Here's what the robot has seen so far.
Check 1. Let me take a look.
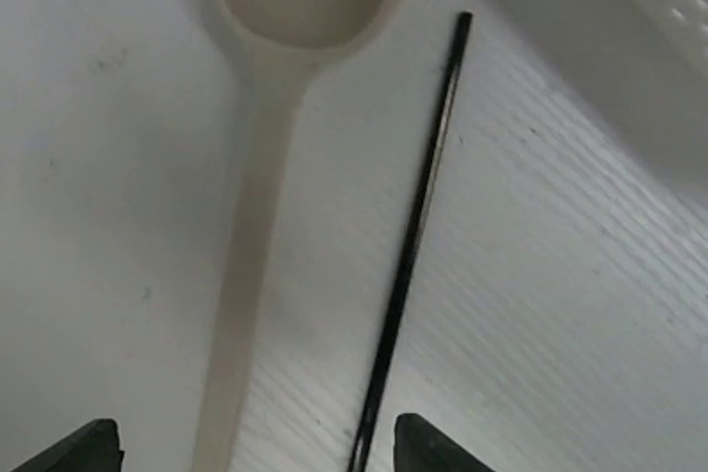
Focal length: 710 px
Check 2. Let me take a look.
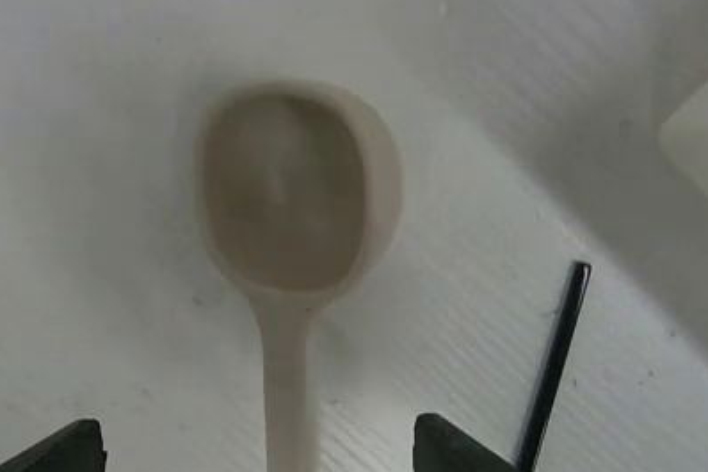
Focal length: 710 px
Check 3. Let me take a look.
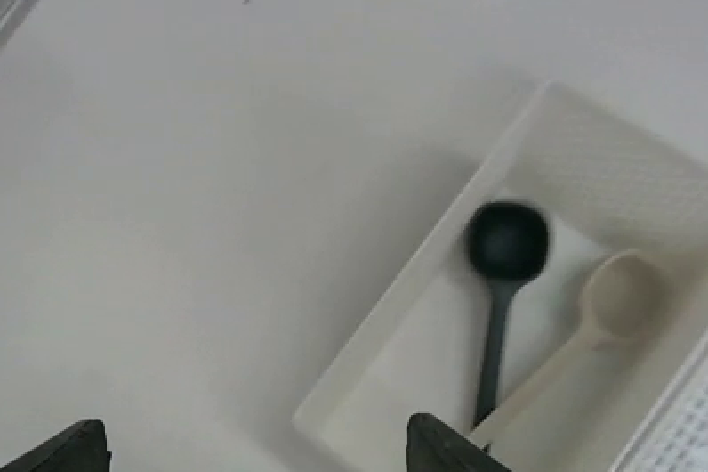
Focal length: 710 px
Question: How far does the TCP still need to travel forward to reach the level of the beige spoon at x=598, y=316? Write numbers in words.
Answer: eighteen centimetres

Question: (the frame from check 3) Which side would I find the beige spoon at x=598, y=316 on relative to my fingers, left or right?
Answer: right

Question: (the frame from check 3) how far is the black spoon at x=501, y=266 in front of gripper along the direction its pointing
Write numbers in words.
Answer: nineteen centimetres

